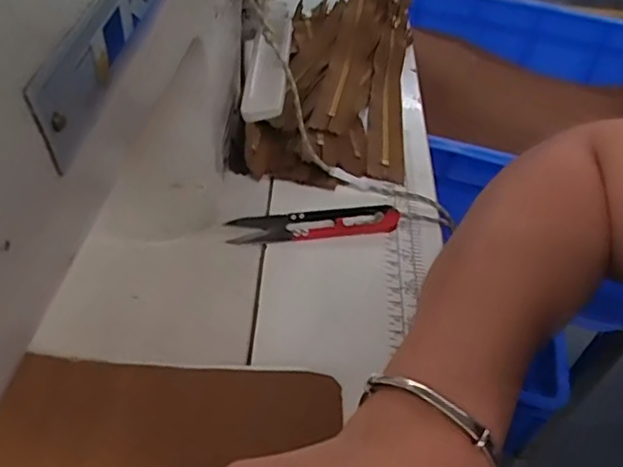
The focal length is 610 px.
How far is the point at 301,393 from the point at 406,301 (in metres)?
0.09

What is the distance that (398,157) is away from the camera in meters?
0.43

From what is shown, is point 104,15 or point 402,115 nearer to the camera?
point 104,15

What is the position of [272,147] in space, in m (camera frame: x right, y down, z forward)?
(-0.026, -0.058, 0.410)

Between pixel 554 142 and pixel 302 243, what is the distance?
0.15 m

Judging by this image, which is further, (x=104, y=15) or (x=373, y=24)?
(x=373, y=24)

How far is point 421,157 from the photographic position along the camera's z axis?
1.418ft

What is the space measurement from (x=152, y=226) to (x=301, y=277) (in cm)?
9.1

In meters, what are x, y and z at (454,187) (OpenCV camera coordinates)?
(0.137, -0.044, 0.587)

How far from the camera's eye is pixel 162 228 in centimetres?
35.1

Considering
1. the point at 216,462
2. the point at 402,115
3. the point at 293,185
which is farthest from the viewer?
the point at 402,115

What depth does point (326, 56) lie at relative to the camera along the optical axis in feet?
1.55

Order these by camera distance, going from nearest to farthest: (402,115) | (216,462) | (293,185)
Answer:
(216,462) < (293,185) < (402,115)

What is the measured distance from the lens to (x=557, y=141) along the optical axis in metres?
0.34

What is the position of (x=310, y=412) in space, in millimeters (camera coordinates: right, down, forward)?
(0, 84, 287)

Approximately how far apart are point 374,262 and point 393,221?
0.03 metres

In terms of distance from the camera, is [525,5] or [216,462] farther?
[525,5]

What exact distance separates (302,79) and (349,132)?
0.07 meters

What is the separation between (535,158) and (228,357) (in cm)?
19.8

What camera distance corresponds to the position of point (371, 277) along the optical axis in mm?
358

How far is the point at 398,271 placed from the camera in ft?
1.19

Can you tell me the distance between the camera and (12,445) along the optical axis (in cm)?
26.1

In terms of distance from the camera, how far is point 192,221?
1.191 feet
